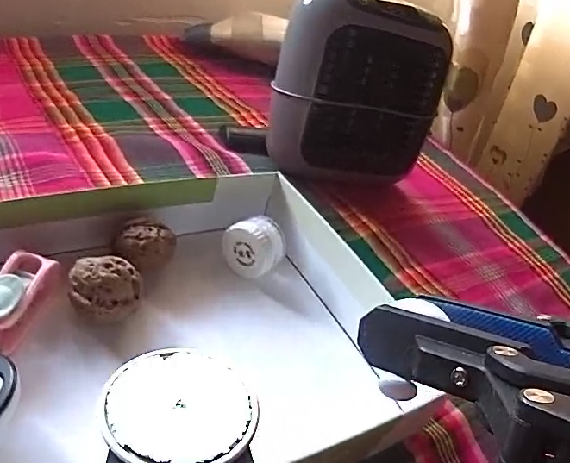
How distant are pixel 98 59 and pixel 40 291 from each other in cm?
32.3

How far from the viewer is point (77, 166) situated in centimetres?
29.4

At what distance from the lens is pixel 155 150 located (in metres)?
0.333

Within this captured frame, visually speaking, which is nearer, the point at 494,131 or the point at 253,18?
the point at 253,18

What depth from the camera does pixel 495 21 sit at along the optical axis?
0.486 metres

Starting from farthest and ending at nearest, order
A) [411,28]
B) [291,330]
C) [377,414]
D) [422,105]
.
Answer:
[422,105]
[411,28]
[291,330]
[377,414]

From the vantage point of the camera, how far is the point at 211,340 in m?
0.221

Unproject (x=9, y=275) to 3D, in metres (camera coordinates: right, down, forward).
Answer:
(-0.104, 0.015, 0.183)

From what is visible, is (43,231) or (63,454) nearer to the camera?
(63,454)

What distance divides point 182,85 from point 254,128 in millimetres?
103

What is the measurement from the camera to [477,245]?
375mm

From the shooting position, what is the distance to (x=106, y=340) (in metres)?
0.203

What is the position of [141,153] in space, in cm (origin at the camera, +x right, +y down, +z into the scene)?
(-8.9, -5.1, 32.8)

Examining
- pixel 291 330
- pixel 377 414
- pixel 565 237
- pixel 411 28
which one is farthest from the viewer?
pixel 565 237

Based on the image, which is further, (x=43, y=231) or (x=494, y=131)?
(x=494, y=131)

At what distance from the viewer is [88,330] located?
203mm

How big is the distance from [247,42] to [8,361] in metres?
0.424

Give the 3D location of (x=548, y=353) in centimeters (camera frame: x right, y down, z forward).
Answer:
(8.3, 3.4, 14.8)

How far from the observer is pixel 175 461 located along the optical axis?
0.092 meters

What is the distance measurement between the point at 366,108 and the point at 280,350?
0.172m

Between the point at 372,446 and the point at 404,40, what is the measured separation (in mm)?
240

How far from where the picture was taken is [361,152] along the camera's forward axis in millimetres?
349

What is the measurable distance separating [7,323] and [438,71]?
0.976ft
